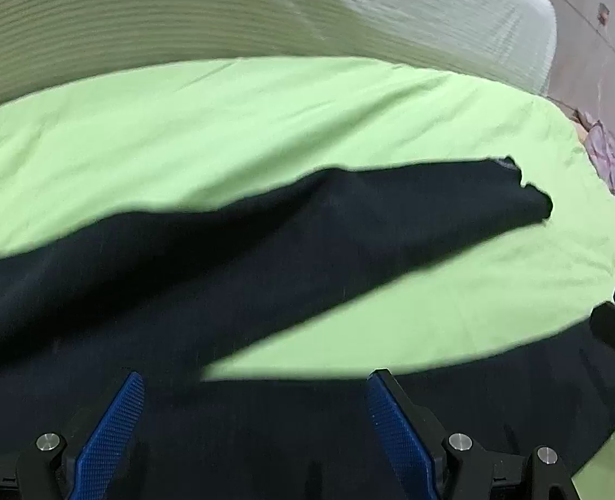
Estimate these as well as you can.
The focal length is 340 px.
Checking: how far is the light green bedsheet near (240,123) from my camera right now? Give it in inches. Round it. Reply in plain English. The camera's distance to the light green bedsheet near (240,123) comes out to 13 inches.
Which one is closer to the lens, the surface at (282,213) or the surface at (203,3), in this image? Reply in plain English. Of the surface at (282,213) and the surface at (203,3), the camera is closer to the surface at (282,213).
From the camera's point of view, which is nearer: the surface at (202,106) or the surface at (487,264)? Reply in plain English. The nearer to the camera, of the surface at (202,106) and the surface at (487,264), is the surface at (487,264).
Give the depth of the surface at (166,263) relative to the camera. Give it in inches. Round it. Reply in plain English. The surface at (166,263) sits 8 inches from the camera.
How far does the camera sit from the surface at (513,159)? Give it in inches. Round it. Reply in plain English. The z-distance from the camera to the surface at (513,159) is 14 inches.
What distance is there between the surface at (282,213) and the light green bedsheet near (240,123)? Give it in inches. Round it. Reply in plain English. From the surface at (282,213) to the light green bedsheet near (240,123) it is 6 inches.
Tell me the distance from the camera to the surface at (236,338). Give it in inches. Round it. Reply in plain English. Looking through the camera, the surface at (236,338) is about 7 inches away.
